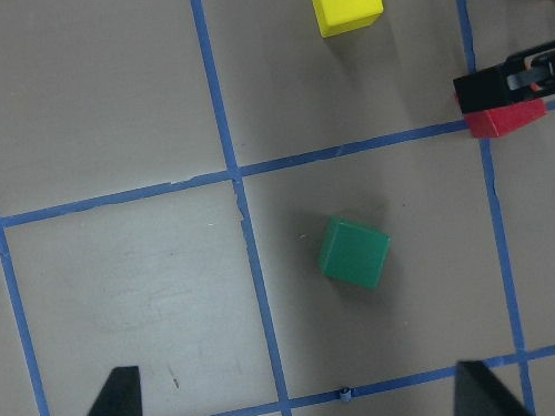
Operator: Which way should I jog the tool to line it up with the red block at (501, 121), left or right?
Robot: Pretty sure it's right.
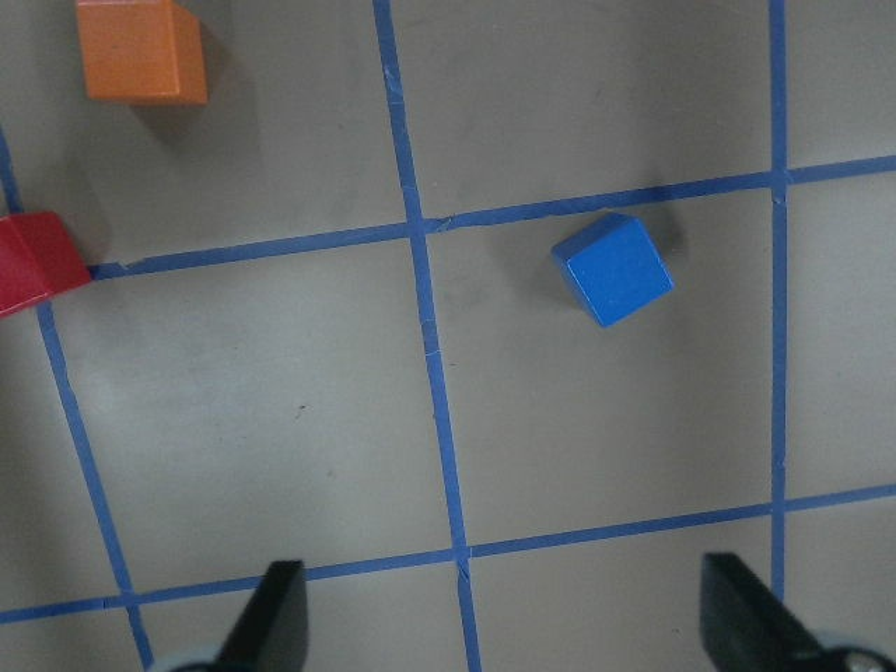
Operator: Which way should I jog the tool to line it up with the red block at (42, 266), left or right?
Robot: Pretty sure it's left.
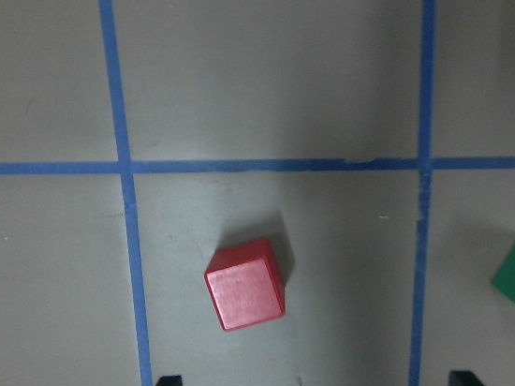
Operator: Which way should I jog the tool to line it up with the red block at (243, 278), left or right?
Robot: Pretty sure it's left.
